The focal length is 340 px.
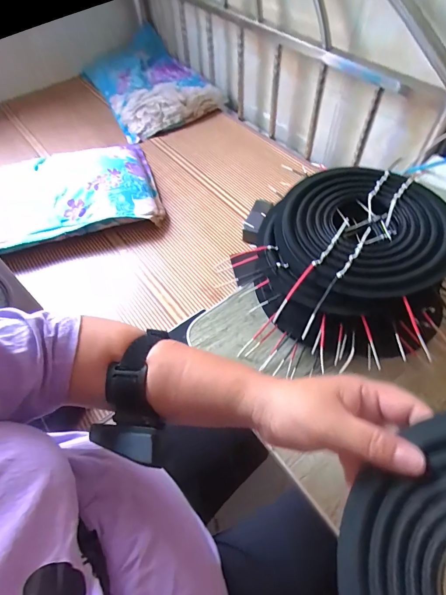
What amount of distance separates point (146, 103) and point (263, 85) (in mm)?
441

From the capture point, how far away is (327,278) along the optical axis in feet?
1.059

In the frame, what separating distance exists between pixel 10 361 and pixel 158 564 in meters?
0.194

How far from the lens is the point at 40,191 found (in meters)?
1.106

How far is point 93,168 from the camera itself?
1007mm

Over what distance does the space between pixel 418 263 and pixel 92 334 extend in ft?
1.001

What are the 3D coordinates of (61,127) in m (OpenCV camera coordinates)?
(-0.607, -0.636, 1.260)

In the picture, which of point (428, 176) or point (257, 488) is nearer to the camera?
point (428, 176)

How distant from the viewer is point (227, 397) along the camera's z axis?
0.254 metres

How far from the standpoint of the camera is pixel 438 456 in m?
0.196

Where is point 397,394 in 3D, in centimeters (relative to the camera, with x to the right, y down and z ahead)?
(11.8, 6.5, 22.6)

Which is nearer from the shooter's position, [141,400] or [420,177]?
[141,400]

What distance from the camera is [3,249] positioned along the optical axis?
0.871m

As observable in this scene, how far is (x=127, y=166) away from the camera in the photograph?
3.304 feet

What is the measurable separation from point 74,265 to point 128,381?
79.2cm

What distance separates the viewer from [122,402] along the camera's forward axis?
0.281 metres

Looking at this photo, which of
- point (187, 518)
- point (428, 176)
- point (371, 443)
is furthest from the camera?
point (428, 176)

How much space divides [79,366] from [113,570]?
0.152m

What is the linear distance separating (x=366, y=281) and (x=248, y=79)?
1188mm

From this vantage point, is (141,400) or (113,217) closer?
(141,400)

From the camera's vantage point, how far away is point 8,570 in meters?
0.171

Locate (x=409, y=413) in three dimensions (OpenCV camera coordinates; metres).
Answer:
(0.121, 0.075, 0.218)

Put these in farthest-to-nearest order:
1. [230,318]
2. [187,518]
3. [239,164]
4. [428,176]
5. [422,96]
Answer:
1. [239,164]
2. [422,96]
3. [428,176]
4. [230,318]
5. [187,518]
